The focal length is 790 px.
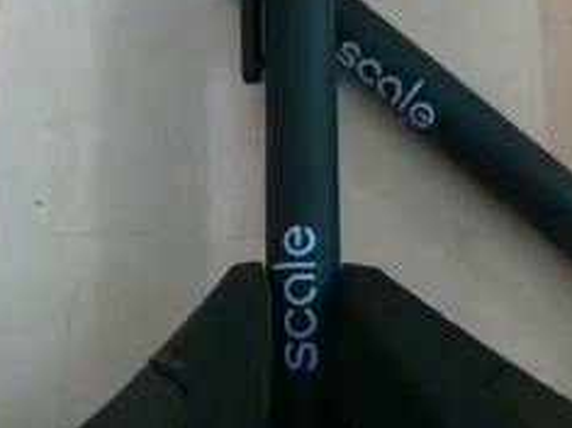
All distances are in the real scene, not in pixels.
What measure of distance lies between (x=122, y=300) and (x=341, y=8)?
55mm

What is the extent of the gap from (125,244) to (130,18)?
37mm

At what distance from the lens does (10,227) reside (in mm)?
120

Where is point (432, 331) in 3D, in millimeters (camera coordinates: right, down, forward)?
(15, 12, 85)

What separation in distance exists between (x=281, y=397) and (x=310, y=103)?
0.037 m

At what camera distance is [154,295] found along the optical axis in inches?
4.67

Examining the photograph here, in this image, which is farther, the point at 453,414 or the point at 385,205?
the point at 385,205

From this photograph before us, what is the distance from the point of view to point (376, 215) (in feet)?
0.398

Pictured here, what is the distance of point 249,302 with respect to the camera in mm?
91

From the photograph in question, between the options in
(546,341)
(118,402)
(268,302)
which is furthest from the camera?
(546,341)

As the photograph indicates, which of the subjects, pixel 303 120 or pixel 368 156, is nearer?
pixel 303 120

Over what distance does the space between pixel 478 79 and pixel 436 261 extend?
0.030 m

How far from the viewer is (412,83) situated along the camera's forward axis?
11.8 cm

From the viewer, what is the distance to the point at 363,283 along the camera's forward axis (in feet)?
0.328

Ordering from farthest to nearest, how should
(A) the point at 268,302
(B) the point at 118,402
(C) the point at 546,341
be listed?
(C) the point at 546,341, (A) the point at 268,302, (B) the point at 118,402

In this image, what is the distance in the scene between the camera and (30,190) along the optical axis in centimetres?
12.2

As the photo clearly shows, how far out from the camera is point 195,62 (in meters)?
0.126

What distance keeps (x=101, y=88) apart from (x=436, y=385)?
0.076 m

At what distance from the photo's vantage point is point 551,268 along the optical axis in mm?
120

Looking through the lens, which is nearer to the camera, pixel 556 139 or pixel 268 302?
pixel 268 302

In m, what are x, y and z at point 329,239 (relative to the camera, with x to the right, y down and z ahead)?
(0.005, 0.003, 0.100)

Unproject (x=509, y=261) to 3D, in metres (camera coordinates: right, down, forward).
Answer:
(0.033, 0.007, 0.120)
